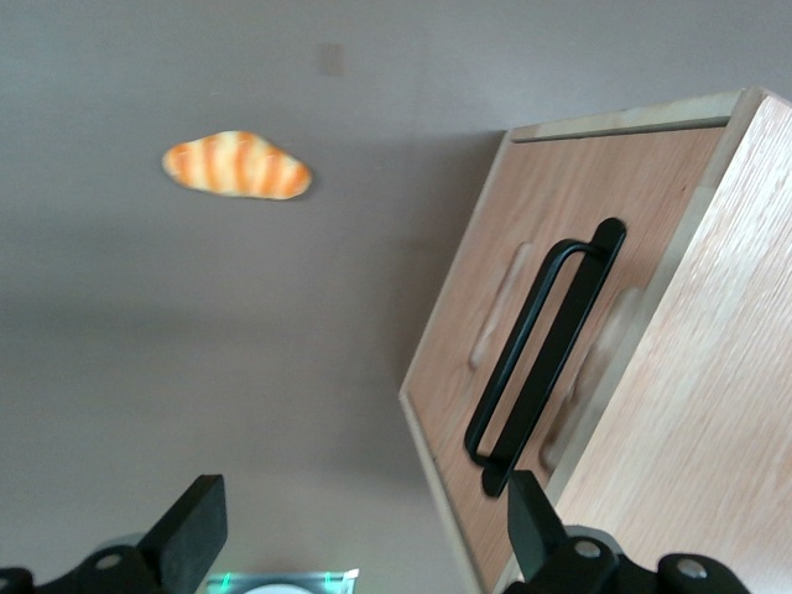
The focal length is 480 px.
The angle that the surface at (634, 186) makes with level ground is 88 deg.
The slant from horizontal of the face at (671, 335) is 0 deg.
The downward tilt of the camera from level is 71 deg.
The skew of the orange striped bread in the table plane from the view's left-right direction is 5 deg.
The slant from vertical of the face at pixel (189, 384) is 90 deg.
